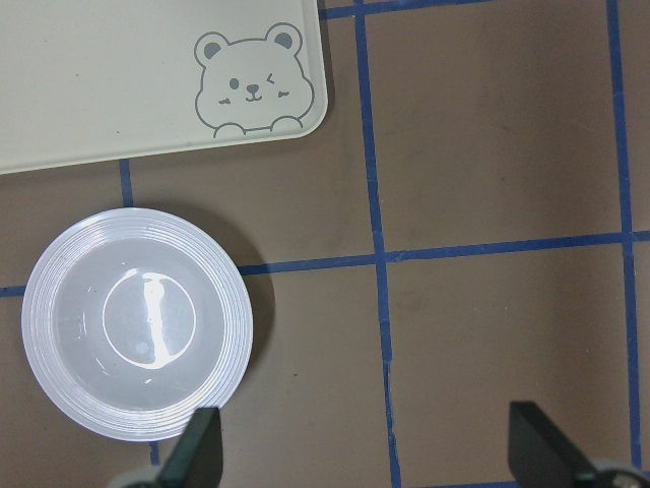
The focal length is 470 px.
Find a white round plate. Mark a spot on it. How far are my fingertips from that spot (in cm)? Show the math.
Where the fingertips would meet: at (361, 414), depth ≈ 16.0 cm
White round plate: at (138, 317), depth ≈ 47.8 cm
Forward = object depth - fingertip depth = 47.8 - 16.0 = 31.8 cm
Right of the fingertips ≈ -20.3 cm
Down from the fingertips ≈ 1.7 cm
Straight-line distance = sqrt(forward^2 + right^2 + down^2) = sqrt(31.8^2 + (-20.3)^2 + 1.7^2) = 37.8 cm
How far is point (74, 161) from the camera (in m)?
0.471
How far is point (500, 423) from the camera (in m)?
0.476
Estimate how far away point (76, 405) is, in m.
0.459
